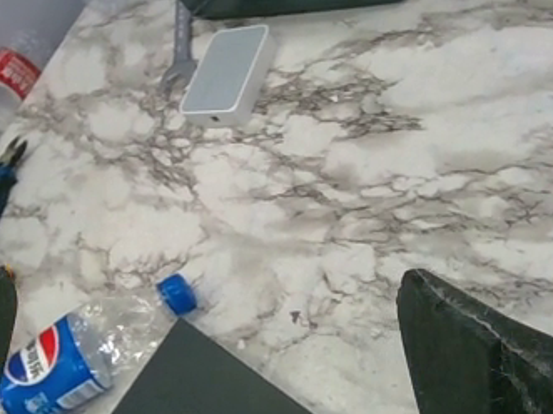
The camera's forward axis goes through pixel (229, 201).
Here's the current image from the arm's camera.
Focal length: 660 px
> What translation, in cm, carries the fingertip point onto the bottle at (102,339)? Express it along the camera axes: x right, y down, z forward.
(-9.6, 9.2, 38.1)
